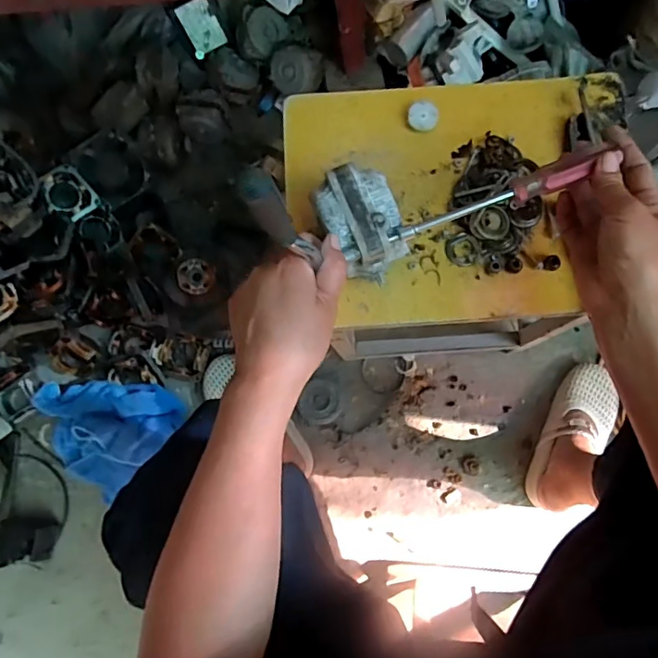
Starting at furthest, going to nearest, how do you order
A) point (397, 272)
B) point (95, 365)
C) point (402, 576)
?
point (95, 365), point (402, 576), point (397, 272)

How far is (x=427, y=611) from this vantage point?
0.771m

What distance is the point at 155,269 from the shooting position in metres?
0.938

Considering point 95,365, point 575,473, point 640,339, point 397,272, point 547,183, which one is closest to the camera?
point 640,339

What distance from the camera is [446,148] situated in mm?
498

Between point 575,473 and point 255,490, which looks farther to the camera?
point 575,473

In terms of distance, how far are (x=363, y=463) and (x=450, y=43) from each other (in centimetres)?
71.6

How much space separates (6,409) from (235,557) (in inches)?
29.87

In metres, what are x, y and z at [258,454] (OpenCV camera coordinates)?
(-0.046, 0.088, 0.365)

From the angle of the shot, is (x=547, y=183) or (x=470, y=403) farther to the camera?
(x=470, y=403)

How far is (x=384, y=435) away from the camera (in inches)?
34.60

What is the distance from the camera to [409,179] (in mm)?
498

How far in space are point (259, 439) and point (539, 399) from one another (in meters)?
0.649

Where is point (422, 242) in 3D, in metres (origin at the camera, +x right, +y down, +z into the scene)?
(0.091, -0.080, 0.486)

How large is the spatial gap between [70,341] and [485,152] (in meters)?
0.724

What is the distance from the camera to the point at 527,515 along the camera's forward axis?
812 mm

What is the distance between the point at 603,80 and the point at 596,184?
191 mm

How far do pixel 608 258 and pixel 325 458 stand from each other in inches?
25.06

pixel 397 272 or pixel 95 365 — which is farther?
pixel 95 365

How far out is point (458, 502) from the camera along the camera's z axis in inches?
33.04

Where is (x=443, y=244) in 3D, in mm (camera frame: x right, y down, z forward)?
(112, -78, 485)

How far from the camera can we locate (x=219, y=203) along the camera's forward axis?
0.987 m

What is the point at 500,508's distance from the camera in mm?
829
